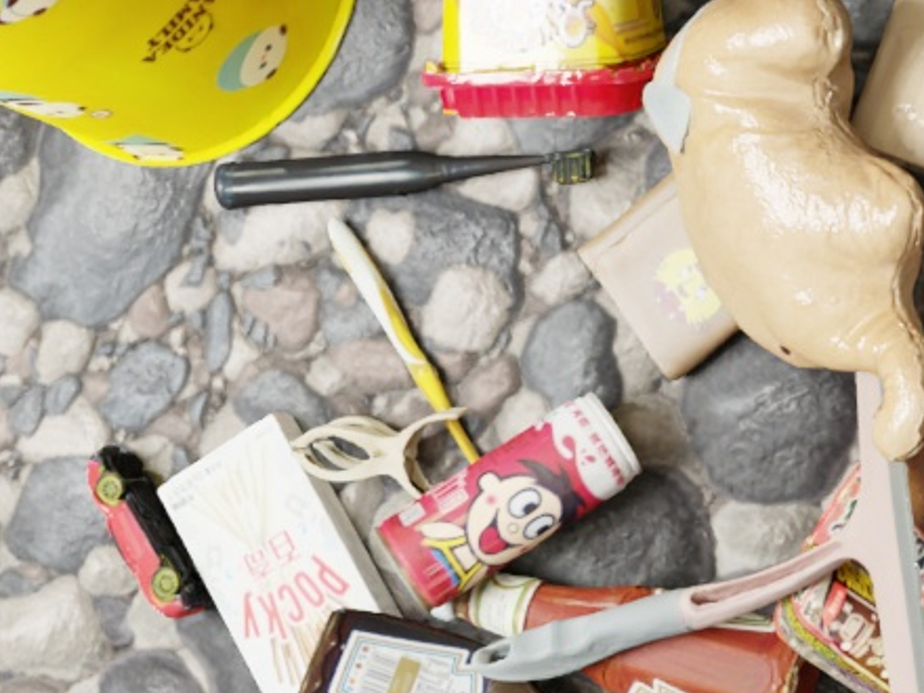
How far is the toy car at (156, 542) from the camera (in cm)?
107.2
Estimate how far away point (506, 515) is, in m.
0.956
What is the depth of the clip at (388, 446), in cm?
102.6
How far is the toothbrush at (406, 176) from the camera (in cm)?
102.6
